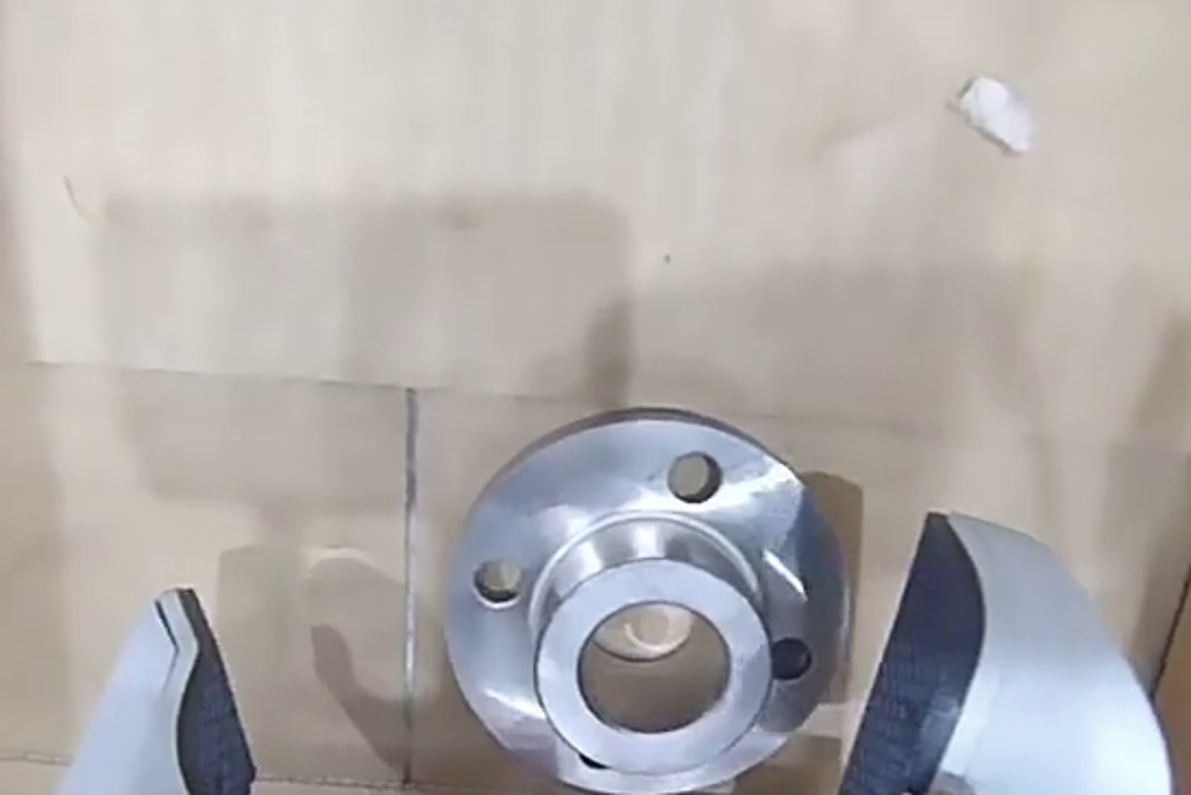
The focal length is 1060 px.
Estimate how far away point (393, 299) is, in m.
0.139
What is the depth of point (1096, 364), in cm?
14.0
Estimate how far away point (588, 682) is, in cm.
14.8
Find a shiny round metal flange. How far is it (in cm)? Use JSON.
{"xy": [649, 582], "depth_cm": 13.6}
